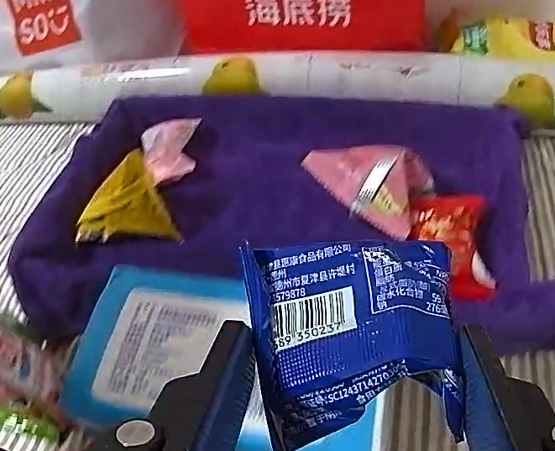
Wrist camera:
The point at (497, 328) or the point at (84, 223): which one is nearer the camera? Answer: point at (497, 328)
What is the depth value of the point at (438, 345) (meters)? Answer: 0.106
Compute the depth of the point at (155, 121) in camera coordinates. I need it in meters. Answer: 0.453
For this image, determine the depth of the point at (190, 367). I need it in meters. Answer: 0.234
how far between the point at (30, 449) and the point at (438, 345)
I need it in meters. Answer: 0.274
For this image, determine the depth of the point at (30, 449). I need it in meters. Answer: 0.270
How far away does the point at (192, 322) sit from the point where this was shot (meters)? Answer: 0.251
